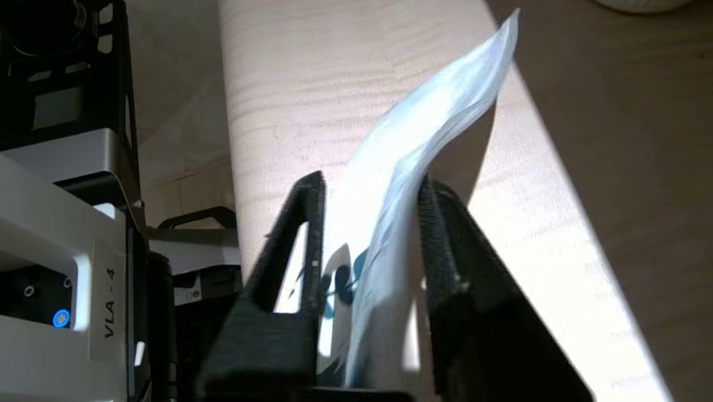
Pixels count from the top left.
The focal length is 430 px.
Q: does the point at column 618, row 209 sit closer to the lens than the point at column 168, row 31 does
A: Yes
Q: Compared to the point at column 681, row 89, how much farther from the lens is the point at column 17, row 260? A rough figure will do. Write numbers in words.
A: Four inches
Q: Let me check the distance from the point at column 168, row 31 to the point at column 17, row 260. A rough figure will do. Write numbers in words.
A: Fifty inches
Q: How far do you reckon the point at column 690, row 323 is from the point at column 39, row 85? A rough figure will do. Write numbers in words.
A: Twenty-four inches
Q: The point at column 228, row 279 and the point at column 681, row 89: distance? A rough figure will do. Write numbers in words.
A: Twenty-nine inches
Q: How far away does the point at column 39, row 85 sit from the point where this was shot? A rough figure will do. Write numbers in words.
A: Eighteen inches
